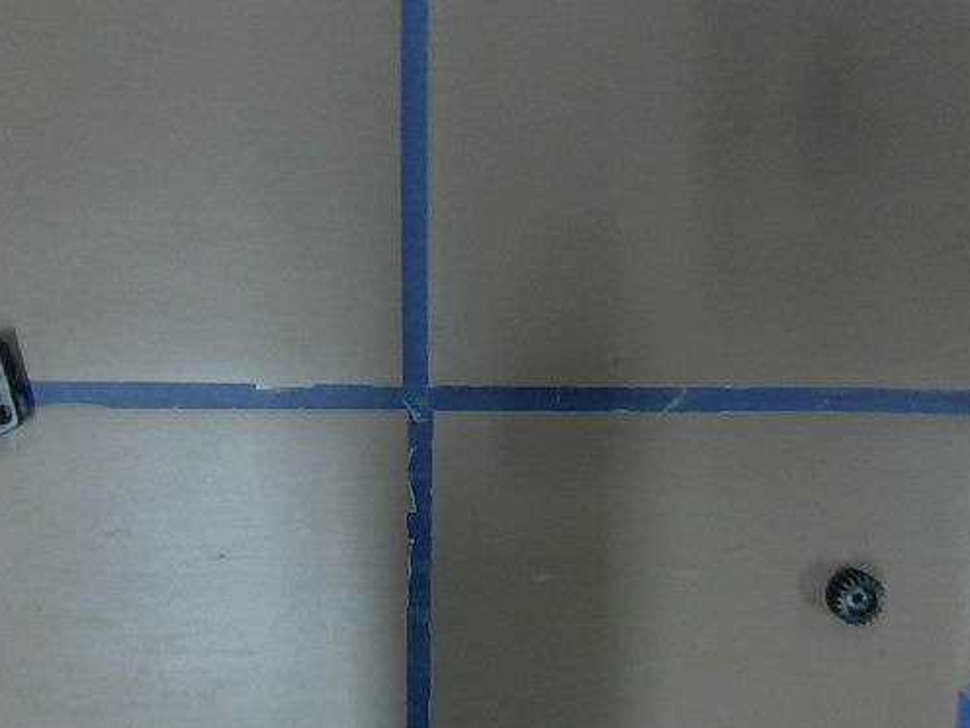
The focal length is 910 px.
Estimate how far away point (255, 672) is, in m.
0.375
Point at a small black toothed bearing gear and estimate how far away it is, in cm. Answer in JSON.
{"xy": [855, 591], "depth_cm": 37.9}
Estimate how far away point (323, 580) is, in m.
0.370
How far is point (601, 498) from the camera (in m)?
0.371
